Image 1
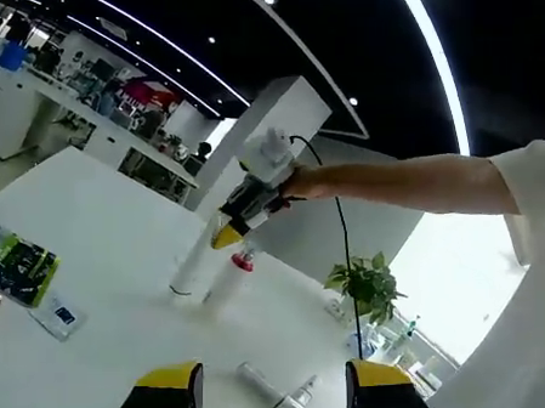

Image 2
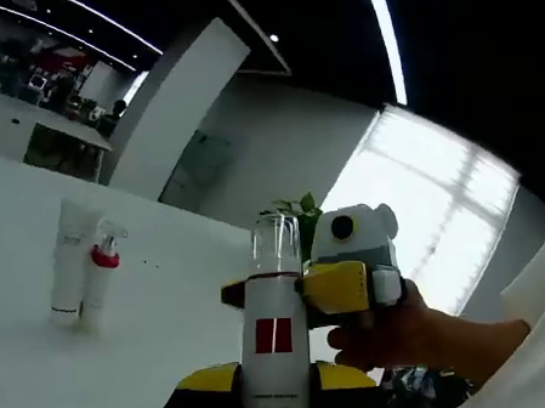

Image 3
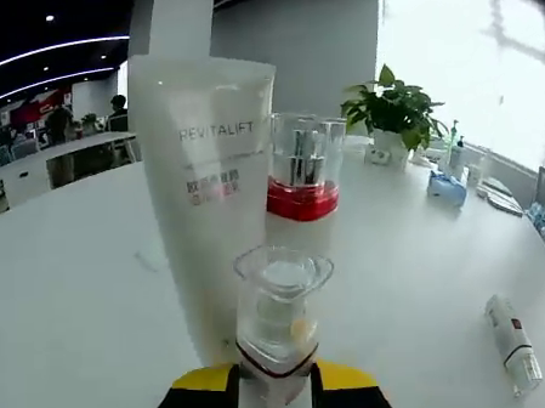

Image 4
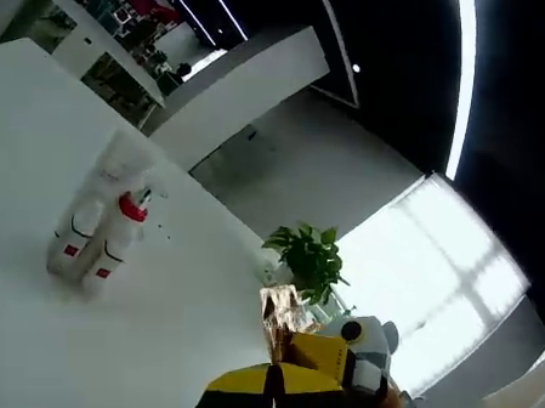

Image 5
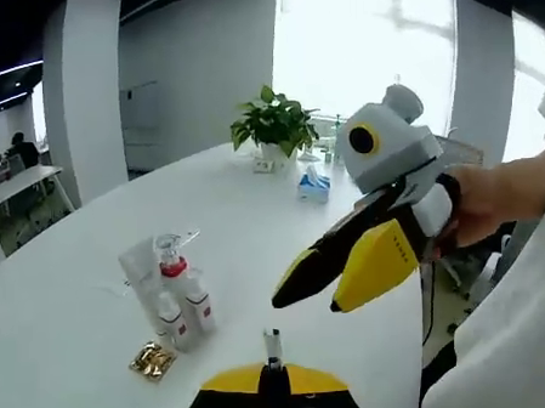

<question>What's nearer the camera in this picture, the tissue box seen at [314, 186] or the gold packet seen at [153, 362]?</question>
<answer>Between the tissue box seen at [314, 186] and the gold packet seen at [153, 362], the one that comes first in depth is the gold packet.</answer>
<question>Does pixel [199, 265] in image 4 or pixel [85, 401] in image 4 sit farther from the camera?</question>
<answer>Between pixel [199, 265] in image 4 and pixel [85, 401] in image 4, the object deeper in the scene is pixel [199, 265] in image 4.</answer>
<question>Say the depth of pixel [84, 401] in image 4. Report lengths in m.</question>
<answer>The distance between the lens and pixel [84, 401] in image 4 is 0.142 m.</answer>
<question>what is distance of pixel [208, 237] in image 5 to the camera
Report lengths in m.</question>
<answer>Pixel [208, 237] in image 5 is at a depth of 0.643 m.</answer>
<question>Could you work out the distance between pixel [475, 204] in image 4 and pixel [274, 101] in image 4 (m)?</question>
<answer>The straight-line distance between pixel [475, 204] in image 4 and pixel [274, 101] in image 4 is 2.500 m.</answer>
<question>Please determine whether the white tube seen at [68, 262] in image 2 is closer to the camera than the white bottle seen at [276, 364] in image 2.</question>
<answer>no</answer>
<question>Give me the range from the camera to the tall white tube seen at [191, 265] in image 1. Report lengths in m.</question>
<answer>The photo places the tall white tube seen at [191, 265] in image 1 at a depth of 0.399 m.</answer>
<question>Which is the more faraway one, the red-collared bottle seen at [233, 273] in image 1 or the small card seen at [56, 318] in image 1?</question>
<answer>Of the red-collared bottle seen at [233, 273] in image 1 and the small card seen at [56, 318] in image 1, the one with the larger depth is the red-collared bottle.</answer>
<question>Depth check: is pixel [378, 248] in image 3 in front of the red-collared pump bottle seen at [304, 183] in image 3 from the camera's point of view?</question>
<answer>no</answer>
